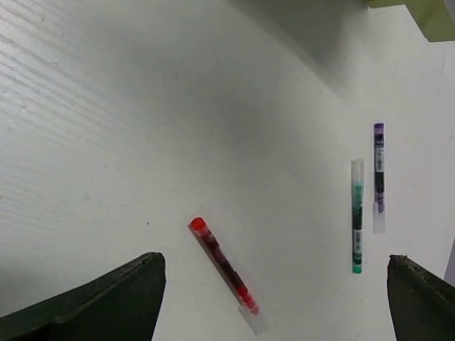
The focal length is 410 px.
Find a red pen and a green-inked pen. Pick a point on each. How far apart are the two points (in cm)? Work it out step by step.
Red pen: pixel (225, 273), depth ≈ 33.3 cm
Green-inked pen: pixel (358, 216), depth ≈ 48.1 cm
Offset across the image ≈ 13.9 cm
Depth offset = 48.1 - 33.3 = 14.8 cm
Distance = sqrt(offset across the image^2 + depth offset^2) = sqrt(13.9^2 + 14.8^2) = 20.3 cm
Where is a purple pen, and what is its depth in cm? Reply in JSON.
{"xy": [378, 176], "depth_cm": 50.4}
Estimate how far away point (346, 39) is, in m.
0.408
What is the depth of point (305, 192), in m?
0.402
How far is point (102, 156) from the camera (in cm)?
24.1
